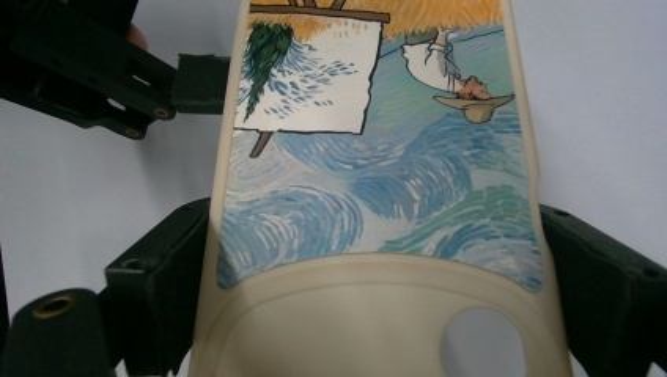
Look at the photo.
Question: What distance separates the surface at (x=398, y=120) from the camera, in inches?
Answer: about 2.9 in

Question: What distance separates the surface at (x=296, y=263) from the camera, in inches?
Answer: about 2.6 in

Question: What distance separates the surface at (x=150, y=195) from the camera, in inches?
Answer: about 6.9 in

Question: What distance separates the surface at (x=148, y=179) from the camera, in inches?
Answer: about 7.0 in

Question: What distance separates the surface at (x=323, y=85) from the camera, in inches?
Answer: about 3.0 in

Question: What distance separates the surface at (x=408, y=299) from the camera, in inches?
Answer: about 2.6 in

